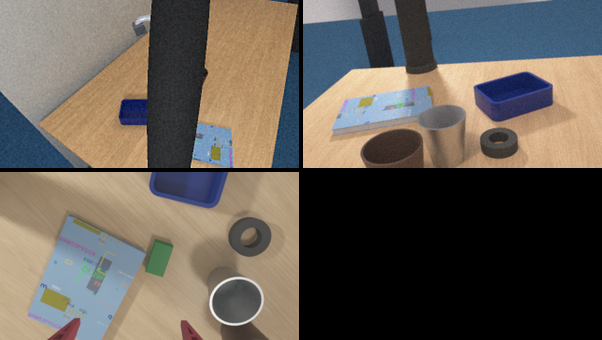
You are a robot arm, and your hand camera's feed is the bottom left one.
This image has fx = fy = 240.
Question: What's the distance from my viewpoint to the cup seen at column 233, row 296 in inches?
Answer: 15.8 in

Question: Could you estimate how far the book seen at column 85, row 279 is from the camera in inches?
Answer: 16.0 in

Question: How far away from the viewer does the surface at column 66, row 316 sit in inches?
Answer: 16.8 in

